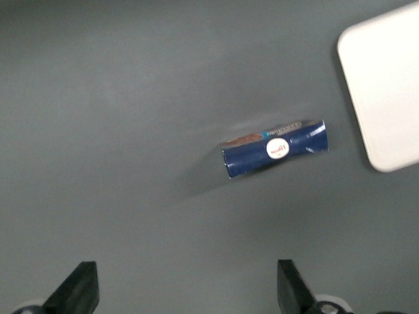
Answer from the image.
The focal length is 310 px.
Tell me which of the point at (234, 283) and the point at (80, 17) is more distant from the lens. The point at (234, 283).
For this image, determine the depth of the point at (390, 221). 57.2 centimetres.
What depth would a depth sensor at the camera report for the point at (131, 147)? 54.9 centimetres.
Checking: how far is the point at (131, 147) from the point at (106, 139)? 4.6 centimetres.
